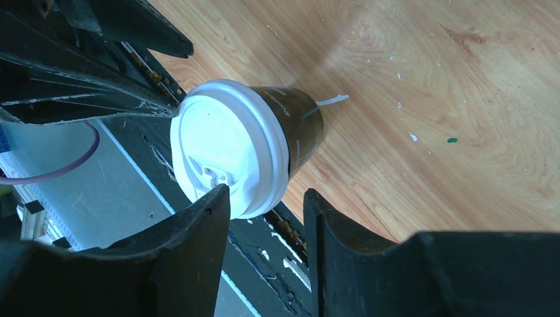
For alignment with the white lid, what lateral step should the arm take? To be in line with the white lid, the fingertips should slide 2.2 centimetres left.
Question for the scene: gripper goes 1.4 centimetres ahead in its facing direction — is the white lid still beyond it? True or false? true
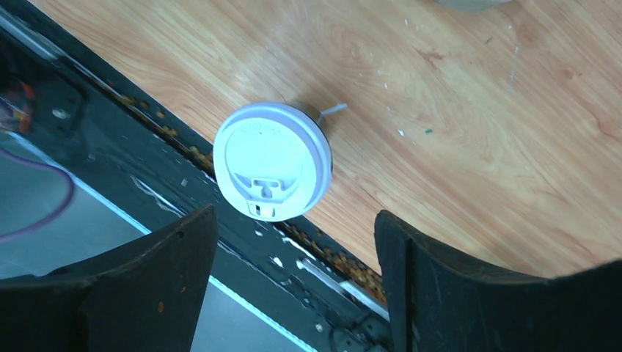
For alignment with the white lid, what lateral step should the arm take? To be in line with the white lid, the fingertips should slide 1.8 centimetres left.
Question for the scene: gripper goes 2.9 centimetres ahead in its facing direction — is the white lid still beyond it? True or false? true
